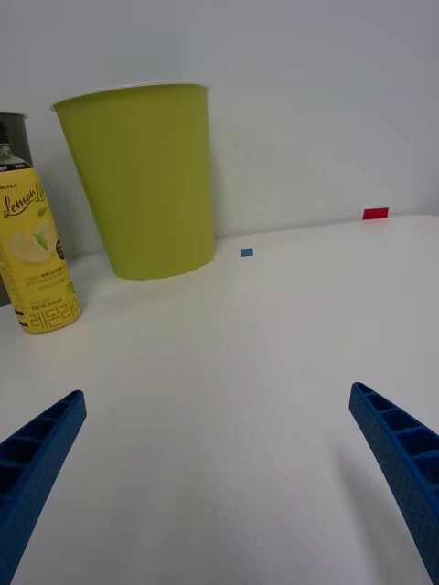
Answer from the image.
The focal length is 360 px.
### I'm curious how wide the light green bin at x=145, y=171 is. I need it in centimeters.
16.4

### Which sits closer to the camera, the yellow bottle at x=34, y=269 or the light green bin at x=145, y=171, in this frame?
yellow bottle

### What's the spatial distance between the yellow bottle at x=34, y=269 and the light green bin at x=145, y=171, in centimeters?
17.1

